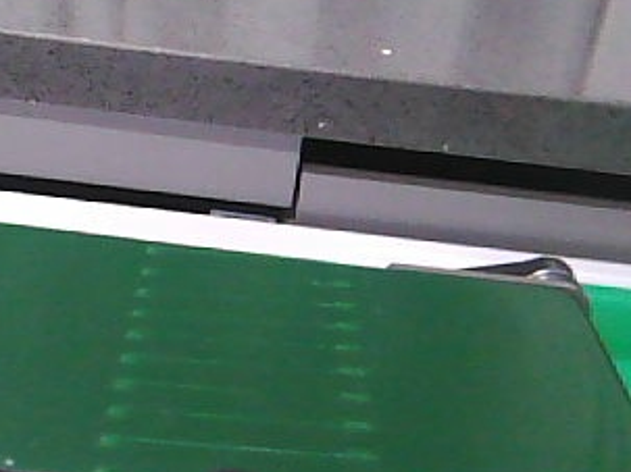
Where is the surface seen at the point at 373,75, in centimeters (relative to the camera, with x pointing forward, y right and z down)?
(56.2, 3.0, -8.6)

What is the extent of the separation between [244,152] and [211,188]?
0.03m

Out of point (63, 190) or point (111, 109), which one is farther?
point (63, 190)

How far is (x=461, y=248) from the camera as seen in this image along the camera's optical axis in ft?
2.02

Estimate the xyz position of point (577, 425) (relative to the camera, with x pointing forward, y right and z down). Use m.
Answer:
(0.336, 0.082, 0.060)

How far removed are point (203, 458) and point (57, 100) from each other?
325mm

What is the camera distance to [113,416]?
300mm

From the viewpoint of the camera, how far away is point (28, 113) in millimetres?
579

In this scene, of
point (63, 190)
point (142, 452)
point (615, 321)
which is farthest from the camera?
point (63, 190)

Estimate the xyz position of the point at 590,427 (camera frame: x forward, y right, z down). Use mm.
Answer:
(336, 86, 61)

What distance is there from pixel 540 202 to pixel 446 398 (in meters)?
0.30

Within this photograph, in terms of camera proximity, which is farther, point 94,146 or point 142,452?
point 94,146

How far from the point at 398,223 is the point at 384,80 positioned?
9.6cm

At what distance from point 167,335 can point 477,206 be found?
31.0cm

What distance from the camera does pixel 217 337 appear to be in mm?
348

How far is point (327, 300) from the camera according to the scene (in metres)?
0.38

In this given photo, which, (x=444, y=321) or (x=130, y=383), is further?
(x=444, y=321)

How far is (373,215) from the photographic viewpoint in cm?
61.6

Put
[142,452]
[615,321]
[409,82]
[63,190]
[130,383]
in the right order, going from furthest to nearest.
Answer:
[63,190] → [409,82] → [615,321] → [130,383] → [142,452]

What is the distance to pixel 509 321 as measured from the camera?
39.0cm

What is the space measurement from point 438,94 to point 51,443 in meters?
0.34

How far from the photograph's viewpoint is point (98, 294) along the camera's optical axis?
0.36 m

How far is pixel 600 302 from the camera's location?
506mm
